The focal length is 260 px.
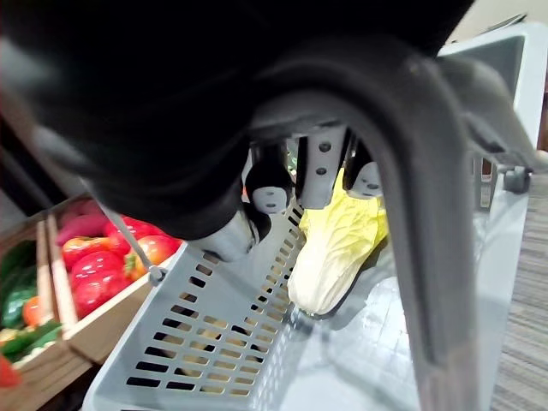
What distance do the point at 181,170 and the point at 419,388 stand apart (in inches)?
3.46

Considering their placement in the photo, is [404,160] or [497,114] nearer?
[404,160]

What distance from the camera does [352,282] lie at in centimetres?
29.1

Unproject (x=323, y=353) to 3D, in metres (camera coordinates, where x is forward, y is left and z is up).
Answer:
(0.289, -0.062, -0.155)

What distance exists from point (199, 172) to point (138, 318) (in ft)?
0.623

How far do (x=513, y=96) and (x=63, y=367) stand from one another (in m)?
0.561

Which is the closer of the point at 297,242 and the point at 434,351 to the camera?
the point at 434,351

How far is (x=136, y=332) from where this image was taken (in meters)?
0.200

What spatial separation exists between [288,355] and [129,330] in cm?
17.2

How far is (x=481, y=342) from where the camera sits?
0.362 ft

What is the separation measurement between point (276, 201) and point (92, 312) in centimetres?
37.7

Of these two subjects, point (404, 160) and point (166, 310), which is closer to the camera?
point (404, 160)

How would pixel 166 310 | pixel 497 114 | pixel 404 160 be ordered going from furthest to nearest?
pixel 166 310 → pixel 497 114 → pixel 404 160

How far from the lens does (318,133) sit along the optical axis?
0.074m

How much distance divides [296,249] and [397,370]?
0.511ft

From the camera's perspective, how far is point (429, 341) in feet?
0.205

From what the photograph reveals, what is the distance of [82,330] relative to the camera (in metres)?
0.339

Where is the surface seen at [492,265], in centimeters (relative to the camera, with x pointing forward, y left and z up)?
(13.4, -11.8, -2.7)

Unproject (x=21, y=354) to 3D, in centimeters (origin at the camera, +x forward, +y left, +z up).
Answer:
(31.3, 30.8, -17.4)

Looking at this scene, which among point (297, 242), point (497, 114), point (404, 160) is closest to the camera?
point (404, 160)

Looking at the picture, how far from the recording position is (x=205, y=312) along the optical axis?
0.810 ft

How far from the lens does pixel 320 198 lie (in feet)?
0.365

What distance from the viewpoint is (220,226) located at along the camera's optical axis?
0.086m
